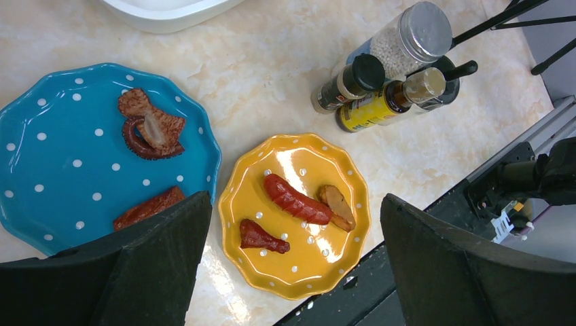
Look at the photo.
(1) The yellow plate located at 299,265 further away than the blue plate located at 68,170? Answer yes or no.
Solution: yes
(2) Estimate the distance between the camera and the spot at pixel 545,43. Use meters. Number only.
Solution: 0.588
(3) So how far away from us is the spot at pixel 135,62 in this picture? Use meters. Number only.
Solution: 0.319
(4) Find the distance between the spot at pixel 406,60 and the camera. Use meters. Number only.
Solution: 0.296
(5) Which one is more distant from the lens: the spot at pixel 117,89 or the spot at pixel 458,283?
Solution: spot at pixel 117,89
